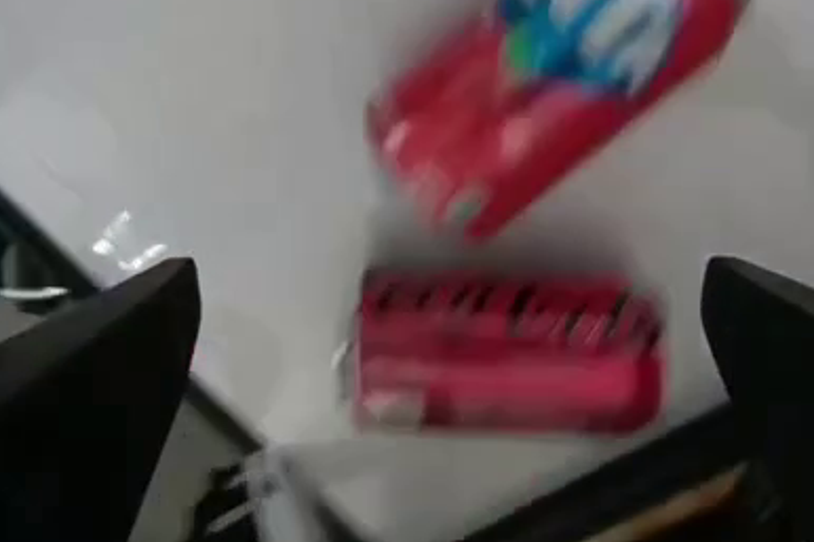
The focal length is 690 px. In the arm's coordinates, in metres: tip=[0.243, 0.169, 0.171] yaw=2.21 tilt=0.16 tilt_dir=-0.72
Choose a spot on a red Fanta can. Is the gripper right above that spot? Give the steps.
Red Fanta can: at (553, 64)
Spot straight below the gripper: (486, 92)
Offset right in the image ≈ 0.019 m
Offset up in the image ≈ 0.011 m
Image right, in the arm's axes = (cos(yaw), sin(yaw)) = (cos(2.21), sin(2.21)) = (-0.597, 0.803)
Image up, in the arm's axes = (-sin(yaw), cos(yaw)) = (-0.803, -0.597)
Move = offset right * image right + offset up * image up = 0.019 * (-0.597, 0.803) + 0.011 * (-0.803, -0.597) = (-0.020, 0.009) m
New position = tip + move = (0.243, 0.169) + (-0.020, 0.009) = (0.223, 0.178) m
Length of the move = sqrt((-0.020)^2 + 0.009^2) = 0.022 m
Lined up (within 0.02 m)? 0.022 >= 0.02, so no
